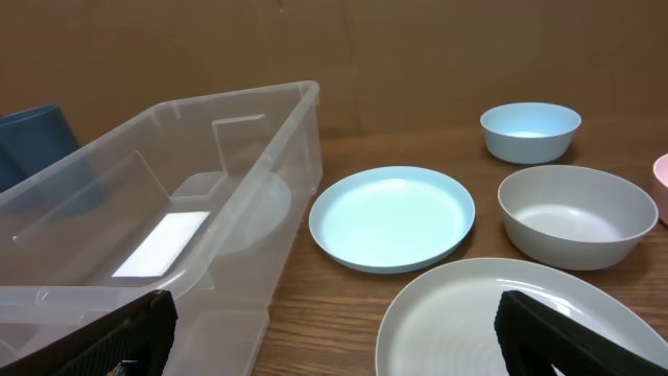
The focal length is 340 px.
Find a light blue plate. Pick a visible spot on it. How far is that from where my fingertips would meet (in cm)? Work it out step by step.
Where the fingertips would meet: at (330, 311), depth ≈ 9.5 cm
Light blue plate: at (390, 219), depth ≈ 40.2 cm
Forward = object depth - fingertip depth = 40.2 - 9.5 = 30.7 cm
Right of the fingertips ≈ 7.1 cm
Down from the fingertips ≈ 0.4 cm
Total distance = √(forward² + right² + down²) = √(30.7² + 7.1² + 0.4²) = 31.5 cm
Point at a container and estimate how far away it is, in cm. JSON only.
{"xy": [207, 167], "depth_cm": 58.2}
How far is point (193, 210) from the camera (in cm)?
50.1
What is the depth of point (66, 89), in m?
0.694
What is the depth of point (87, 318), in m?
0.178
